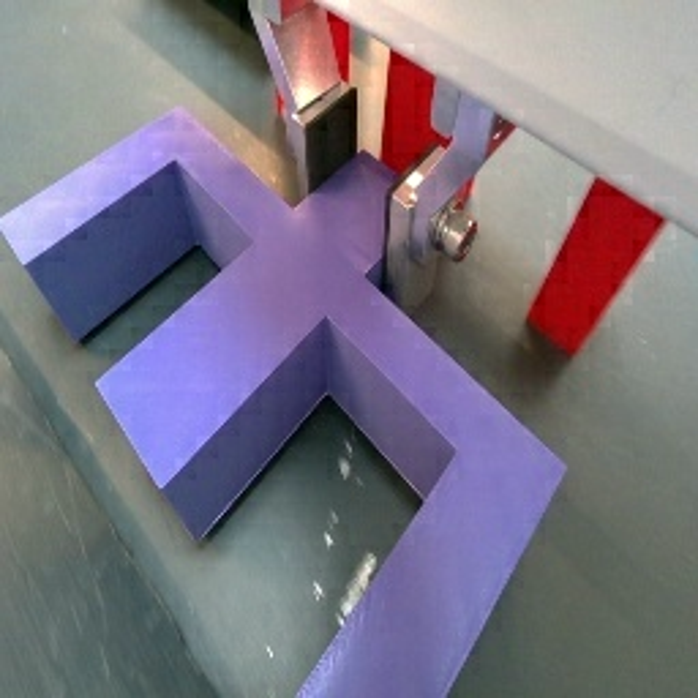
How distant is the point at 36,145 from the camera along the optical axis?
0.639ft

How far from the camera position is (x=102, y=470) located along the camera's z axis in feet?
0.43

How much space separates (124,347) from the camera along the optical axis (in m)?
0.15

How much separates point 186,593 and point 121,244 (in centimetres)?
9.5

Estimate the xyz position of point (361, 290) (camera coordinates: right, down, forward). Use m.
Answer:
(0.006, -0.013, 0.130)

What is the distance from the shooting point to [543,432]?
0.14 meters

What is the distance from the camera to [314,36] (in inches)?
5.44

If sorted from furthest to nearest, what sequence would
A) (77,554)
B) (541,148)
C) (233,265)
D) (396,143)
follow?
(541,148), (396,143), (233,265), (77,554)

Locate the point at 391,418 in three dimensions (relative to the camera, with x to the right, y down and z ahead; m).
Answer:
(0.015, 0.015, 0.125)

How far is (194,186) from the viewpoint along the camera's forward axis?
15.2 centimetres

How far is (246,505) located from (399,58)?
0.12 metres

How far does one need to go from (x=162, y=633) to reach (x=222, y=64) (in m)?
0.21

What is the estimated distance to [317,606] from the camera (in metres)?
0.12

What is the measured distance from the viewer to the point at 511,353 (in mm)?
154

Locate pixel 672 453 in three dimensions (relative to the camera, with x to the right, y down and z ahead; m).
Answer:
(0.110, 0.026, 0.139)

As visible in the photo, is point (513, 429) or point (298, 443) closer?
point (513, 429)

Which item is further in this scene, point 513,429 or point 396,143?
point 396,143

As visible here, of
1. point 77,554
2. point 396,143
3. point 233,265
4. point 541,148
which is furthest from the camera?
point 541,148

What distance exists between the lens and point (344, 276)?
132mm

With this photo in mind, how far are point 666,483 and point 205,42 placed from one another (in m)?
0.26

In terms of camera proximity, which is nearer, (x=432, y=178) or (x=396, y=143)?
(x=432, y=178)

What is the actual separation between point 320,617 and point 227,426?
0.155 ft

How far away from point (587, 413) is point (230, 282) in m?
0.12
